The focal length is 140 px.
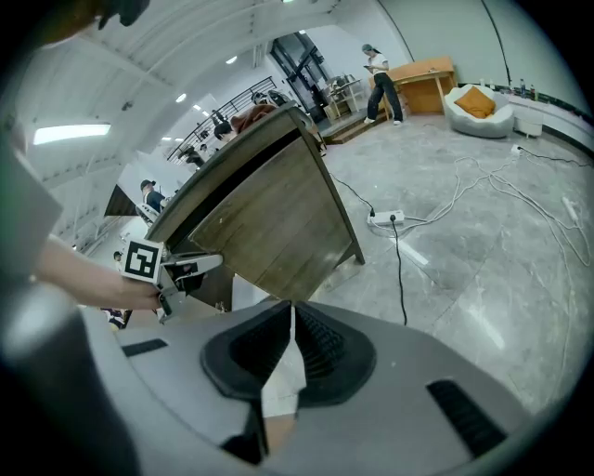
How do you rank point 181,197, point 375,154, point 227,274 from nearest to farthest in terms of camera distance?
point 181,197, point 227,274, point 375,154

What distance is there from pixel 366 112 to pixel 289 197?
378.7 centimetres

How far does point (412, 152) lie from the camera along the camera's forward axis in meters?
1.079

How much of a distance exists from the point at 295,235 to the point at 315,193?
0.142 metres

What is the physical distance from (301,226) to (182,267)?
325 millimetres

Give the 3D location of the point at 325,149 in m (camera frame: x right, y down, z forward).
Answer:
(0.599, -1.664, 2.535)

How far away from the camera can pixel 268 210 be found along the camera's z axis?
362 millimetres

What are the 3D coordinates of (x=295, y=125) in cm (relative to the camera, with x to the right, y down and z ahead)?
(0.1, -27.7, 31.1)

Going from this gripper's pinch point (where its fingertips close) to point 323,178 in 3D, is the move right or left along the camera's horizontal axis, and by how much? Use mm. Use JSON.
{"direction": "right", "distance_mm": 94}

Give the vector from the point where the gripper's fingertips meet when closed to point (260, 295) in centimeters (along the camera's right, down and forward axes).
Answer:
(-17.0, 26.3, 56.0)

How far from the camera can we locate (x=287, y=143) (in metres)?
0.340

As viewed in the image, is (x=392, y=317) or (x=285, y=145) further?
(x=392, y=317)

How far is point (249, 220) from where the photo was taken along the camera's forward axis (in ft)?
1.102

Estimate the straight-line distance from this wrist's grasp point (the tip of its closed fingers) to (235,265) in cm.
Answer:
27.3

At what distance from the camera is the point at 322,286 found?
751 millimetres

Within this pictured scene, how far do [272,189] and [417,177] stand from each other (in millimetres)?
1188

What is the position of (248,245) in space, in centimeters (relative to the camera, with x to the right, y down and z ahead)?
(-12.0, 3.4, 34.7)

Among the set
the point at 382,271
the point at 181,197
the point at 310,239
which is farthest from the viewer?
the point at 382,271

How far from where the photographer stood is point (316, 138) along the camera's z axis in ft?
7.965

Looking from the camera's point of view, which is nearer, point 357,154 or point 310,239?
point 310,239

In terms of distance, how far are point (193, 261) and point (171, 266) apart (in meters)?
0.044

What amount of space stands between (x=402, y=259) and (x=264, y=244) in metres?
0.664

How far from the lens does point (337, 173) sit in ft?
5.179

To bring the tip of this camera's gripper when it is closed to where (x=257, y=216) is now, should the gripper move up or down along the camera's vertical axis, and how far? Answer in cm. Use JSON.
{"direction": "up", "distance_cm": 9.5}

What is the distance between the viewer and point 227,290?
0.780 meters

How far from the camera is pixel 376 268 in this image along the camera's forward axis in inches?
25.64

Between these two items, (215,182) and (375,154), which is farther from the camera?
(375,154)
